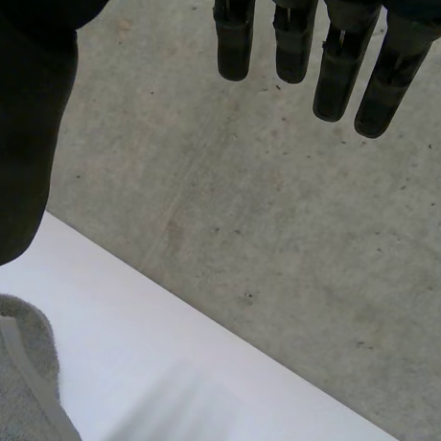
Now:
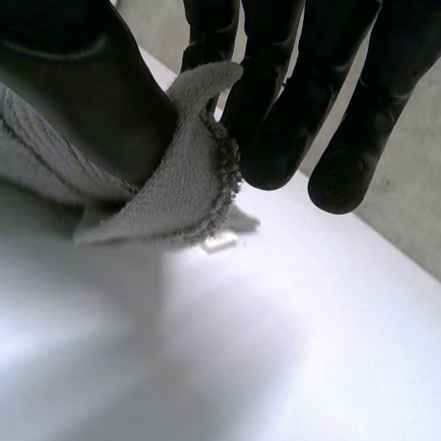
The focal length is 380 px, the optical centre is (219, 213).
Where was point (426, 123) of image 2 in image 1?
[273, 239]
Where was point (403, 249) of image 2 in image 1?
[274, 356]
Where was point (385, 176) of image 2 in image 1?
[247, 290]
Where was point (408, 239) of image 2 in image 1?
[277, 345]
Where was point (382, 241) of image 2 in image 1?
[255, 353]
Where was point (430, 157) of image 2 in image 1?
[282, 270]
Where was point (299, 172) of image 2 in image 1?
[168, 294]
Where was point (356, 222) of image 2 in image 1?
[228, 341]
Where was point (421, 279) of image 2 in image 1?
[293, 389]
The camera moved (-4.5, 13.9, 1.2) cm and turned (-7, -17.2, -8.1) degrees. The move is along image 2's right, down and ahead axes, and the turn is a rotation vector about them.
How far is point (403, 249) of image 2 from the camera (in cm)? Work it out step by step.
Same point in image 1: (274, 356)
Lens distortion: small
With the camera's turn undone = (274, 356) rotated by (7, 17.2, 8.1) degrees = (375, 329)
Disparity in y = 329 - 249 = 80 px
Pixels from centre = 329 - 213 = 116 px
Depth = (focal length * move down - pixels from centre * move ahead) / disparity = (380 * 13.9 - 116 * 1.2) / 80 = (5282 - 139.2) / 80 = 5142.8 / 80 = 64.3 cm
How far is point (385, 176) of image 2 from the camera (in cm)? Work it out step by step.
Same point in image 1: (247, 290)
Lens distortion: small
With the camera's turn undone = (247, 290) rotated by (7, 17.2, 8.1) degrees = (357, 258)
Disparity in y = 258 - 176 = 82 px
Pixels from centre = 258 - 213 = 45 px
Depth = (focal length * move down - pixels from centre * move ahead) / disparity = (380 * 13.9 - 45 * 1.2) / 82 = (5282 - 54) / 82 = 5228 / 82 = 63.8 cm
